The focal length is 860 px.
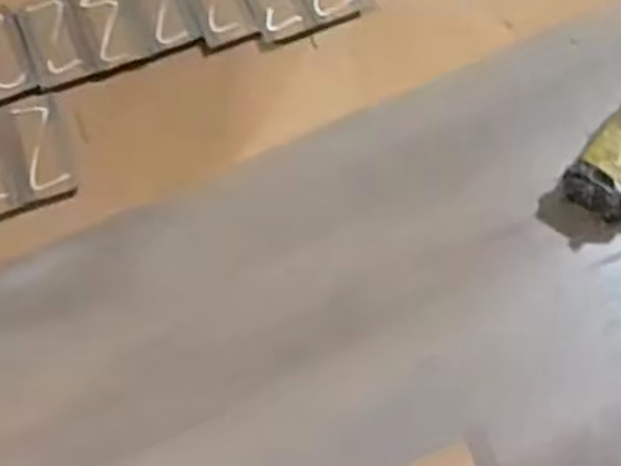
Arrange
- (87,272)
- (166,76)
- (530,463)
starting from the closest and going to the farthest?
(530,463)
(87,272)
(166,76)

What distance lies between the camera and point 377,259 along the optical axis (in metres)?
0.569

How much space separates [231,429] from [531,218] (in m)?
0.243

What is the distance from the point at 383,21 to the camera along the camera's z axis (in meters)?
0.655

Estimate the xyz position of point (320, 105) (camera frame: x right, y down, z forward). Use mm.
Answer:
(7, -93, 625)

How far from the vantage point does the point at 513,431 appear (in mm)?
533

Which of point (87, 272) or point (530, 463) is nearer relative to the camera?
point (530, 463)

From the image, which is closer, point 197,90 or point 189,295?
point 189,295

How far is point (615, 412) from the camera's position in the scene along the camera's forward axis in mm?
541

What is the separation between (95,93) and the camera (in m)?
0.643

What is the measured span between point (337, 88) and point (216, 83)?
0.090 meters

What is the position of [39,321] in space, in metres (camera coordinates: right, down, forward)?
(-0.172, 0.056, 0.574)

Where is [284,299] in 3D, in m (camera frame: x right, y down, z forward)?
(-0.016, 0.043, 0.567)

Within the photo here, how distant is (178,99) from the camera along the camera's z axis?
64.0cm

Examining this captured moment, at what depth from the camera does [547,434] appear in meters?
0.533

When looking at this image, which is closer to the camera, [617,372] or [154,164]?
[617,372]

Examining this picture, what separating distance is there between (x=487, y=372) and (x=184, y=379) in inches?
7.59

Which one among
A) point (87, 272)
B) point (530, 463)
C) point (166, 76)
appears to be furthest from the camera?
point (166, 76)

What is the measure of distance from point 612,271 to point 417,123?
169mm

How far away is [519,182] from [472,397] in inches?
6.02

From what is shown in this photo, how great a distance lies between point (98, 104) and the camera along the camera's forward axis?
642 mm

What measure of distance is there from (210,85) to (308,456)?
27.7 centimetres

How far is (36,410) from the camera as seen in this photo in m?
0.556
